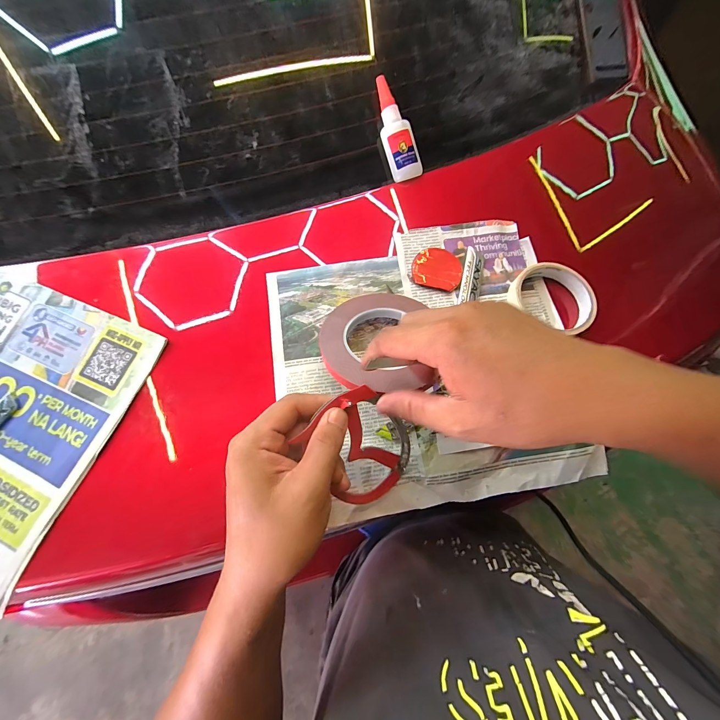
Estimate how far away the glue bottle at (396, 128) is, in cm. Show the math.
Endpoints: (378, 76), (408, 180)
True size ≈ 13.2 cm
Size in the image = √((408 − 378)² + (180 − 76)²) = 108 px
Focal length ≈ 310 px
Distance from the camera = focal length × true size / size in the image = 310 × 13.2 / 108 = 37.9 cm
